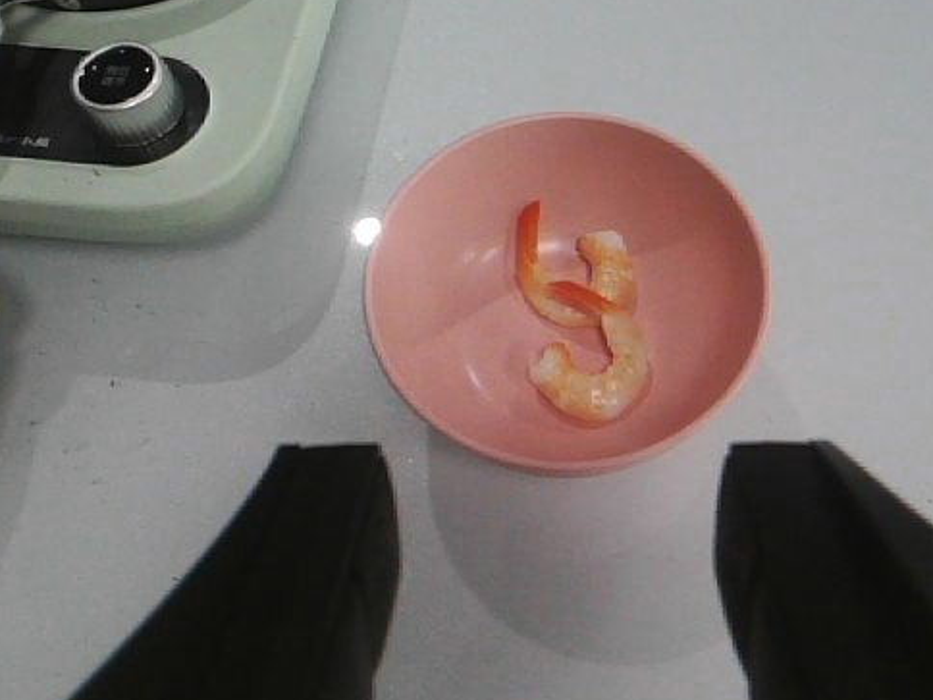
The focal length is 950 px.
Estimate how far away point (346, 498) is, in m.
0.10
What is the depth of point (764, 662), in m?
0.09
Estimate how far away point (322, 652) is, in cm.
7.8
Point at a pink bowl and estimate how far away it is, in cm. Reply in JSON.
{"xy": [455, 330], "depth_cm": 35.5}
